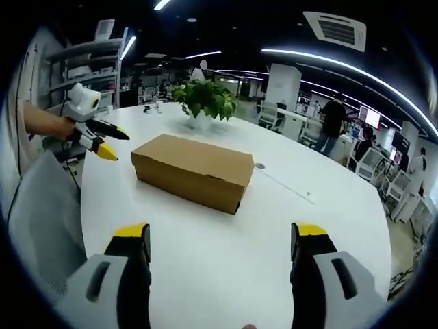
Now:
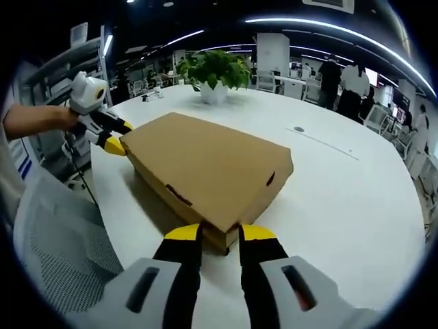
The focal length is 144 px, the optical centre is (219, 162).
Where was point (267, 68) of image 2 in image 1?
[274, 99]
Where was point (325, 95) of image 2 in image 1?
[323, 134]
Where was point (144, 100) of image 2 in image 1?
[144, 111]
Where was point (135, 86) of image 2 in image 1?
[147, 92]
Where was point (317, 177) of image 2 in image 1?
[246, 211]
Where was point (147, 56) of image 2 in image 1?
[165, 65]
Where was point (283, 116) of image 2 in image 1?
[253, 151]
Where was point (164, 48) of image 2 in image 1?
[182, 61]
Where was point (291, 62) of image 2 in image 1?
[300, 97]
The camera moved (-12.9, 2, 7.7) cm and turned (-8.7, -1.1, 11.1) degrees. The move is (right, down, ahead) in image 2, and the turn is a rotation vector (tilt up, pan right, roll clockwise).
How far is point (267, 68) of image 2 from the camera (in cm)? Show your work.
Same point in image 1: (274, 99)
Lens distortion: too large to triangulate
Estimated depth ≈ 437.6 cm
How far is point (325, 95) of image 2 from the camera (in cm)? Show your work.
Same point in image 1: (323, 134)
Lens distortion: too large to triangulate
Estimated depth ≈ 195.3 cm
